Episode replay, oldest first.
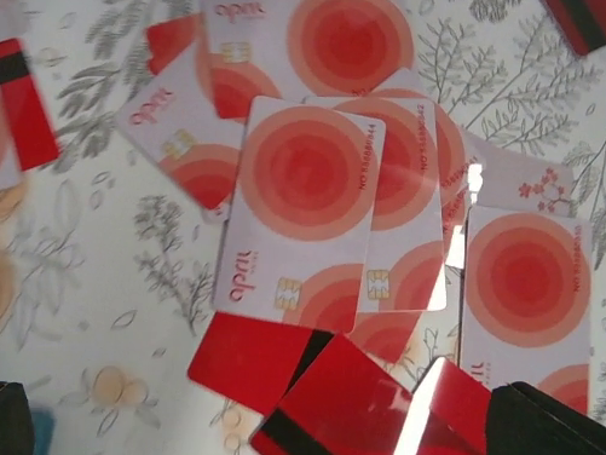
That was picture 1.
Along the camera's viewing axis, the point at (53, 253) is nineteen centimetres out.
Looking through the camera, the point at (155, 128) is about twenty centimetres away.
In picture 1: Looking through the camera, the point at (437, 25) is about twenty-three centimetres away.
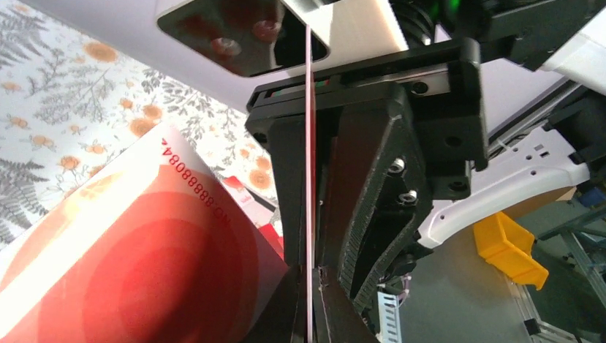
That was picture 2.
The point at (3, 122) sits thirty-eight centimetres from the camera.
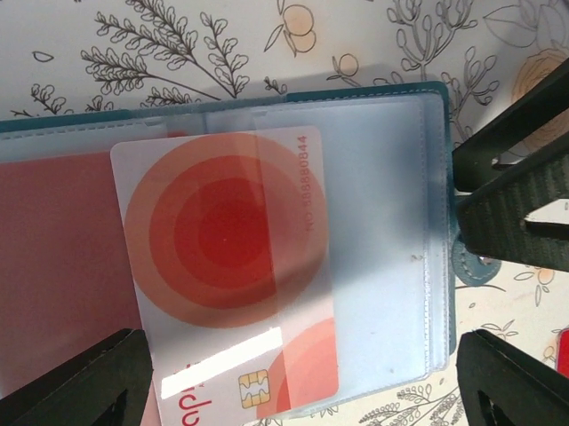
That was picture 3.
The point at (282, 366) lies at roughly twelve centimetres from the camera.
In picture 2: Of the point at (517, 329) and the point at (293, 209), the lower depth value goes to the point at (293, 209).
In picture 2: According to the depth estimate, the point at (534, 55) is eighteen centimetres from the camera.
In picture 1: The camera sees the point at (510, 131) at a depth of twenty-three centimetres.
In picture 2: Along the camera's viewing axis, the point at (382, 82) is twelve centimetres out.
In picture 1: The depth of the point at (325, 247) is twenty-one centimetres.
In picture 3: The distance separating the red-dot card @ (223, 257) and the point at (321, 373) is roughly five centimetres.
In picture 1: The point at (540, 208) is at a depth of twenty-three centimetres.
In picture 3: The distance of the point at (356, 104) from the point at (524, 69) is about eight centimetres.
